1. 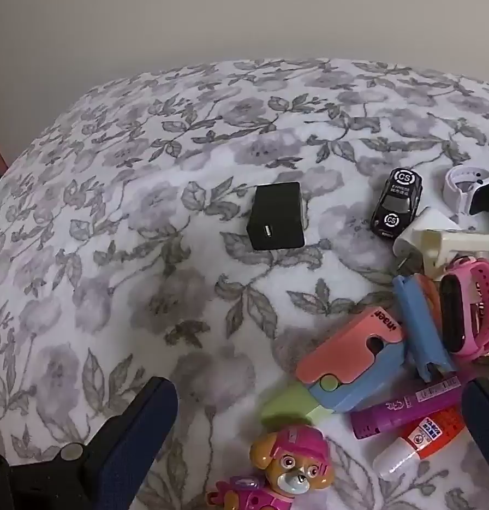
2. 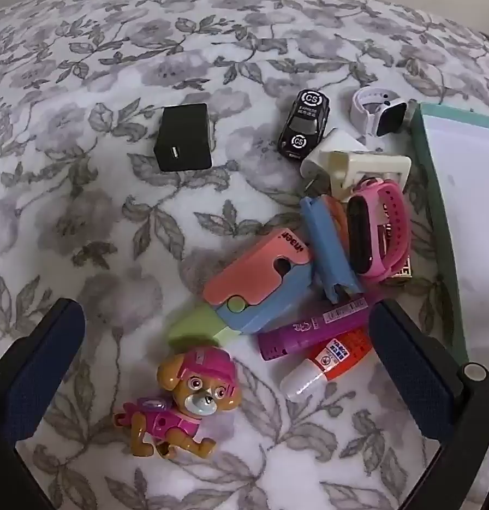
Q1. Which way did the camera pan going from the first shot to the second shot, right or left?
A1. right

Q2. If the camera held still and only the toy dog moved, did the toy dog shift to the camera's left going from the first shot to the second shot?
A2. yes

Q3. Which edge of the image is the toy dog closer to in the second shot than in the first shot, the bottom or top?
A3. top

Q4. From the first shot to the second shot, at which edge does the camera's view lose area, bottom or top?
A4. top

